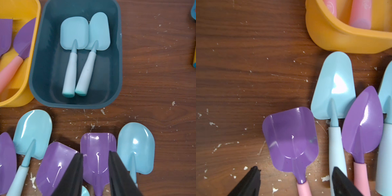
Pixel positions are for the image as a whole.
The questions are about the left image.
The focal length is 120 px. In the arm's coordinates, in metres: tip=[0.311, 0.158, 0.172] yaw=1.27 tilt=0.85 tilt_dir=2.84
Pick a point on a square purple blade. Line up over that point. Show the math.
Square purple blade: at (97, 145)
Where the gripper would land: (94, 150)
Gap right in the picture ≈ 0.007 m
Gap up in the picture ≈ 0.008 m
Picture right, in the arm's axes = (cos(yaw), sin(yaw)) = (cos(1.27), sin(1.27)) = (0.296, 0.955)
Picture up, in the arm's axes = (-sin(yaw), cos(yaw)) = (-0.955, 0.296)
Move = gap right × picture right + gap up × picture up = 0.007 × (0.296, 0.955) + 0.008 × (-0.955, 0.296) = (-0.006, 0.009) m
New position = tip + move = (0.311, 0.158) + (-0.006, 0.009) = (0.305, 0.167) m
Length of the move = √((-0.006)² + 0.009²) = 0.011 m
Lined up to begin with (within 0.02 m)? 0.011 < 0.02, so yes
